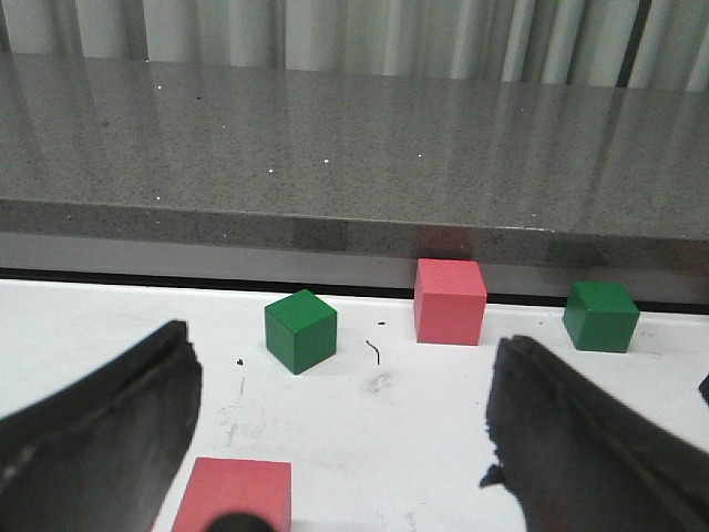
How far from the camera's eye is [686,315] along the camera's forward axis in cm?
58.5

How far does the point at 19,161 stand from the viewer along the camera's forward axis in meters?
0.626

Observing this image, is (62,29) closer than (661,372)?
No

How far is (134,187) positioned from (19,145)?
203 mm

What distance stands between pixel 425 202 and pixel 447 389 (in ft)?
0.670

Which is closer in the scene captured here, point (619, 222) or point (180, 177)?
point (619, 222)

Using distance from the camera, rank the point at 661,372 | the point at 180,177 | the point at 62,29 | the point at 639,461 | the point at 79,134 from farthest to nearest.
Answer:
the point at 62,29 > the point at 79,134 > the point at 180,177 > the point at 661,372 > the point at 639,461

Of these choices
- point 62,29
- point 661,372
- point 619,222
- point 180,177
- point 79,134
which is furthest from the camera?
point 62,29

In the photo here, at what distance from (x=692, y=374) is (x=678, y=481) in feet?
1.734

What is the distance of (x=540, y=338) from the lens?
54.1cm

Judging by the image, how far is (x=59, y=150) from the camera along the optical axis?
0.658 m

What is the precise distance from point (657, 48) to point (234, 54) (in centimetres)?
83.5

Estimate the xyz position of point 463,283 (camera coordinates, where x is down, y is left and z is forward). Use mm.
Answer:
(39, -102, 512)

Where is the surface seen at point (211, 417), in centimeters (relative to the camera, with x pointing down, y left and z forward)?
(14.0, 11.5, 43.6)

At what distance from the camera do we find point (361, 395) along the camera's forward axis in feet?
1.525

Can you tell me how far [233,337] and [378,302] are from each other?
156mm

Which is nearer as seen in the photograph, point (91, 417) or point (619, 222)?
point (91, 417)

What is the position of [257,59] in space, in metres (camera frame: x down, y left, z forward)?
(-0.370, 0.199, 1.108)

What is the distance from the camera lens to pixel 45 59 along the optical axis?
1.053 m

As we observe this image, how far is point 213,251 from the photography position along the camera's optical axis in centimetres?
56.9

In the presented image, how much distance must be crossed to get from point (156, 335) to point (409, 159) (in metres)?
0.617

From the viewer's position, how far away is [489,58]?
3.654 ft

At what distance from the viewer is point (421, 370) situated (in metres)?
0.495
